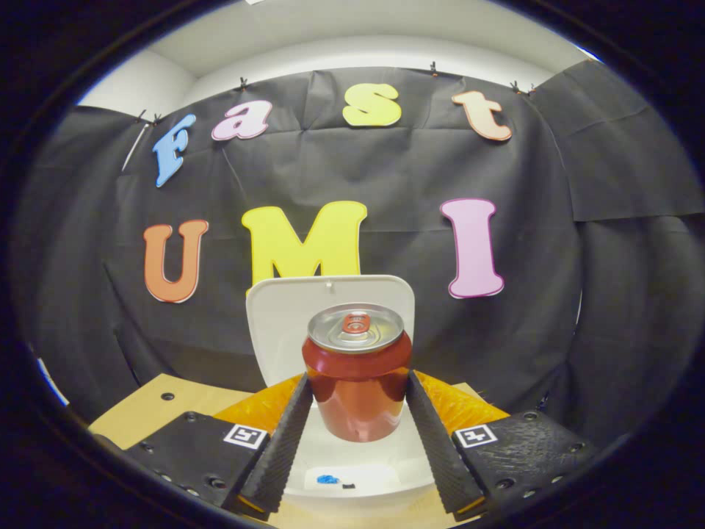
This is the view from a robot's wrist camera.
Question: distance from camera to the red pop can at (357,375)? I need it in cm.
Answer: 10.2 cm

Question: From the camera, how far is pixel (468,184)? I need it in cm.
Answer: 59.1 cm

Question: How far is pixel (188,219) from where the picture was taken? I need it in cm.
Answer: 60.8 cm

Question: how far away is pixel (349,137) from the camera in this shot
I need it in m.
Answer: 0.627 m

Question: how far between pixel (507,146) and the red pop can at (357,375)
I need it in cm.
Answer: 86.2 cm

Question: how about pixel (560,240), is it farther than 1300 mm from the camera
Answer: No

